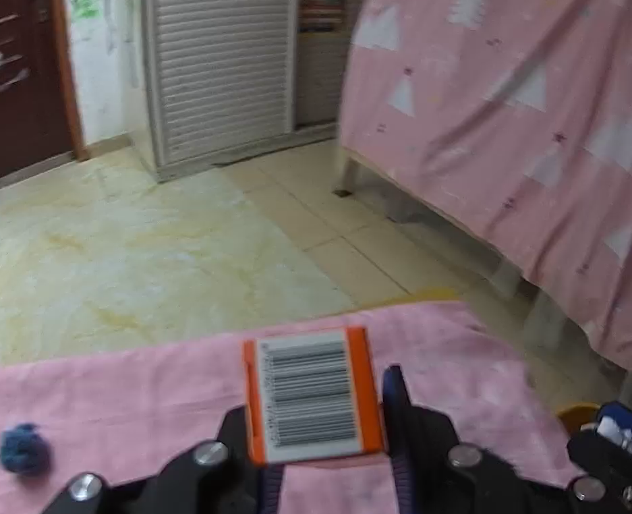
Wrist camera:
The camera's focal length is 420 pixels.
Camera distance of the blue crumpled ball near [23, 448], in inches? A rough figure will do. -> 8 in.
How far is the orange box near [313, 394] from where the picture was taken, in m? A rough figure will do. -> 0.07 m.
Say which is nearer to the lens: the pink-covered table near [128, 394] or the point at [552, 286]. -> The pink-covered table near [128, 394].
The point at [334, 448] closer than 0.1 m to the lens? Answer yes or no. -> Yes.
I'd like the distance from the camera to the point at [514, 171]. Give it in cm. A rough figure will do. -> 118 cm.
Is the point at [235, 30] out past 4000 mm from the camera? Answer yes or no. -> No.
